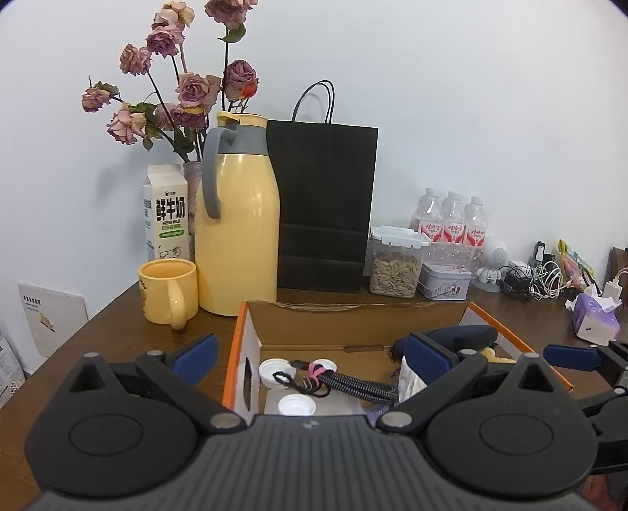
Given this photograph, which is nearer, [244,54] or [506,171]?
[244,54]

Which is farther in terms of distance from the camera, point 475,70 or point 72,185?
point 72,185

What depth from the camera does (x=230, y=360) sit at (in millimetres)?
234

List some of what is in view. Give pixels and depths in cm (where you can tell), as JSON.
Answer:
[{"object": "dark wooden table", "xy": [118, 315], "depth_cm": 40.0}, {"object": "open cardboard box", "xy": [353, 320], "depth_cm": 37.5}, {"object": "purple tissue pack", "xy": [595, 320]}]

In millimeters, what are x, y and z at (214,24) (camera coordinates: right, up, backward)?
(-240, 583, -510)

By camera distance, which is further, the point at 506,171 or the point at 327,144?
the point at 506,171

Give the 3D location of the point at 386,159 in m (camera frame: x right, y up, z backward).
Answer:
(0.167, 0.234, -0.623)

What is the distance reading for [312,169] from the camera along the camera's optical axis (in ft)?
1.739

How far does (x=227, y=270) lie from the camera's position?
1.392ft

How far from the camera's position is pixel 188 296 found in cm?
41.2

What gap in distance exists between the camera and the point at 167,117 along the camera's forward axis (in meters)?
0.478

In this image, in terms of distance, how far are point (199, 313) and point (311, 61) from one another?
578mm

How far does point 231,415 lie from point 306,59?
699 mm

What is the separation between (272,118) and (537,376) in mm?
654

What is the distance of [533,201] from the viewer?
0.644 m

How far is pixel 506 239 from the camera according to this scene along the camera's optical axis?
677mm

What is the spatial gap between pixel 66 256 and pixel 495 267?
1236 mm

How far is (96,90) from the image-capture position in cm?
37.8
